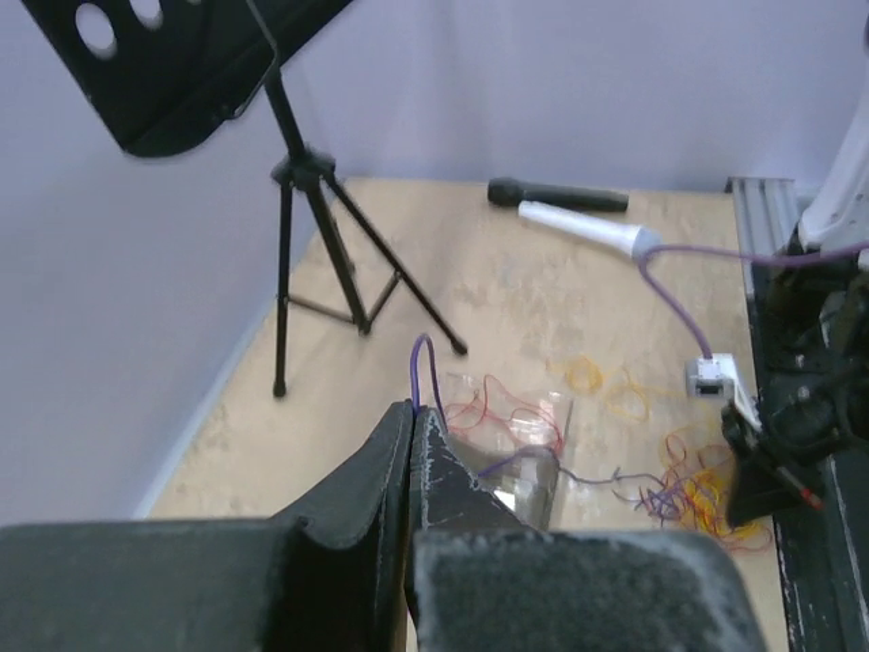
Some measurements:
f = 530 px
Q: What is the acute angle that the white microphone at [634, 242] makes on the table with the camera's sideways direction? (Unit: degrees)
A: 37°
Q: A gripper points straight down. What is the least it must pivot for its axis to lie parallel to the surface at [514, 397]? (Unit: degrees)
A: 90°
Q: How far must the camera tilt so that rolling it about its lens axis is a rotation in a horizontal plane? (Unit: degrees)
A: 41°
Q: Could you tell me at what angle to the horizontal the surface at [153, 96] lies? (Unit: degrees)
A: 80°
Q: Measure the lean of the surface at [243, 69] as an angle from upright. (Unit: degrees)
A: 67°
